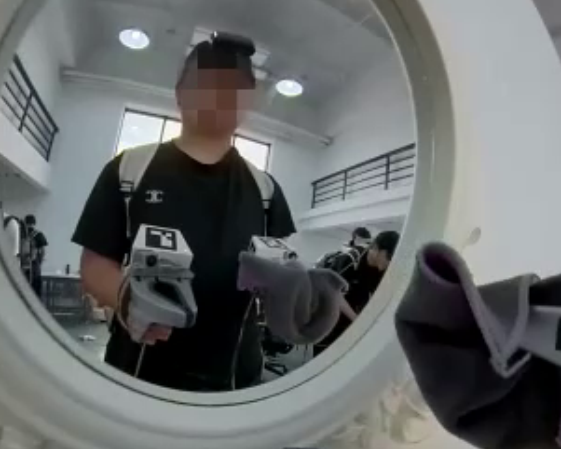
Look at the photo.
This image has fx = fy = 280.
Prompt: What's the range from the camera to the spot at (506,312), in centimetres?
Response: about 12.2 centimetres

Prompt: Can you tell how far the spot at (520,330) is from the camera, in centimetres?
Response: about 11.3 centimetres

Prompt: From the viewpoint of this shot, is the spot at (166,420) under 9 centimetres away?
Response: no

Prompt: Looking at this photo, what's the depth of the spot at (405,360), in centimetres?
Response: about 26.1 centimetres

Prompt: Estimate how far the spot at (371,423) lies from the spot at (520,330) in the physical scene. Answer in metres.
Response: about 0.216 metres

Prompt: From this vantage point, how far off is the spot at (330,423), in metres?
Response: about 0.206 metres

